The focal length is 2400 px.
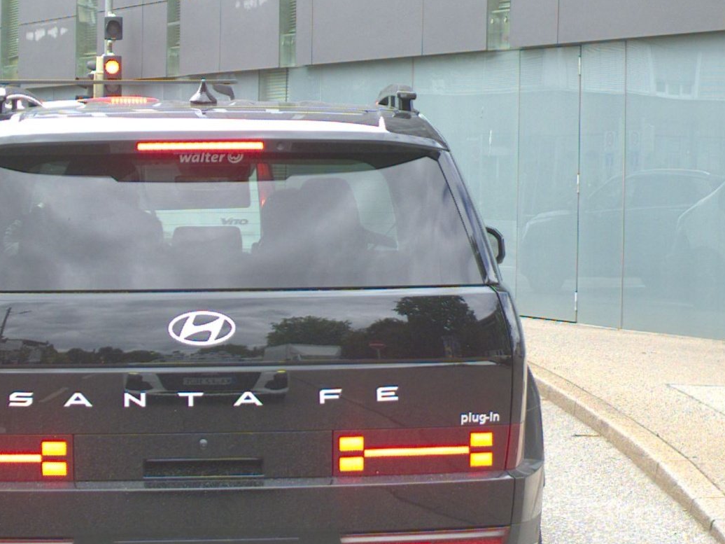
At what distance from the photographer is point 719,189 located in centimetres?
2192

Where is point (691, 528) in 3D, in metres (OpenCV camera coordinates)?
(1.39, 1.07, 10.15)

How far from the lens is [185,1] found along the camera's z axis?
33.8 m

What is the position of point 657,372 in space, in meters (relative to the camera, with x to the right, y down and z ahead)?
(2.07, 0.70, 16.85)

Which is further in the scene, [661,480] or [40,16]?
[40,16]

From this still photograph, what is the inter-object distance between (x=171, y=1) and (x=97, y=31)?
3.20 metres

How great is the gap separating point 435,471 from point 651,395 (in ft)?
29.4

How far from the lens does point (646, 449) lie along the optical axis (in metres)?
12.3

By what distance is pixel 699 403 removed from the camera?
1446 centimetres

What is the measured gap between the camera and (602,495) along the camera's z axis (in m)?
11.1

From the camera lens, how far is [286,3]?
30598 mm

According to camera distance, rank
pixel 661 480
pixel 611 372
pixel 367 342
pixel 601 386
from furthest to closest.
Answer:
pixel 611 372 → pixel 601 386 → pixel 661 480 → pixel 367 342

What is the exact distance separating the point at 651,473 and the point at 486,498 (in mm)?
5873

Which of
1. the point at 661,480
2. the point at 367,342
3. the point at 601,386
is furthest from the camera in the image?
the point at 601,386

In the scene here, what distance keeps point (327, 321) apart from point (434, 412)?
1.39ft

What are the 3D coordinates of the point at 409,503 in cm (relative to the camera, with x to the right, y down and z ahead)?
(12, 57, 599)

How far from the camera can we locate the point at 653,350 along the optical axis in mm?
19316

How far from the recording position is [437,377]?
596 centimetres

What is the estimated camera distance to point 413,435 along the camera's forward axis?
20.0 ft

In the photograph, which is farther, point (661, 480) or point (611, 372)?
point (611, 372)

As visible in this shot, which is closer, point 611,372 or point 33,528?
point 33,528

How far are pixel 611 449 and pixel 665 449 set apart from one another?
2.97ft

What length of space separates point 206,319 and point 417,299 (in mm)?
536
